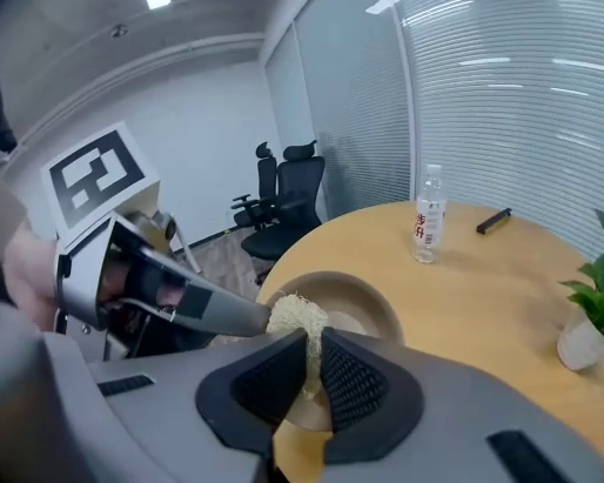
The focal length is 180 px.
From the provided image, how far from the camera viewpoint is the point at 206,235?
309.1 centimetres

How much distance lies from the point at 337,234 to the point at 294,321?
20.13 inches

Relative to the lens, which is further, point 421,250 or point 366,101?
point 366,101

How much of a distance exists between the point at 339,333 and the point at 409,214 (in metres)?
0.67

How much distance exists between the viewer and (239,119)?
2.58 m

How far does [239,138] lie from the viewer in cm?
269.9

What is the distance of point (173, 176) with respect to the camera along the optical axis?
2.52 meters

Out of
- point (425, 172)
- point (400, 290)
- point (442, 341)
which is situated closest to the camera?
point (442, 341)

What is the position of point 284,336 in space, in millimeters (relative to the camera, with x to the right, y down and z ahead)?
(-10, 53, 92)

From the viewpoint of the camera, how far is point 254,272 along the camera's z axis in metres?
2.05

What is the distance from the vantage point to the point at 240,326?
0.11 m

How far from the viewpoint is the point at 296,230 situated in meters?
1.48

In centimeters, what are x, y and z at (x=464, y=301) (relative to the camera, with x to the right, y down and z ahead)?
(31.5, 11.8, 25.5)

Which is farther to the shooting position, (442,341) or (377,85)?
(377,85)

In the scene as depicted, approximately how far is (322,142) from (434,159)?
1.26 m

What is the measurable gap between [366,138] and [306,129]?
3.478ft

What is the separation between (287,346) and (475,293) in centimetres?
40.3

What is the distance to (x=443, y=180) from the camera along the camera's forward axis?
721 millimetres

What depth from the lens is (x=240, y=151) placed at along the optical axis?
2783mm

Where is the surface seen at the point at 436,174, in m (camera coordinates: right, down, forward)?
(0.265, -0.136, 0.284)

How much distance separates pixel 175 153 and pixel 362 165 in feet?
9.49

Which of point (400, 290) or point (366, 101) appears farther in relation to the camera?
point (366, 101)

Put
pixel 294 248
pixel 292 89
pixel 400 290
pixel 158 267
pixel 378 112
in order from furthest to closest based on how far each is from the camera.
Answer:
pixel 292 89, pixel 378 112, pixel 294 248, pixel 400 290, pixel 158 267
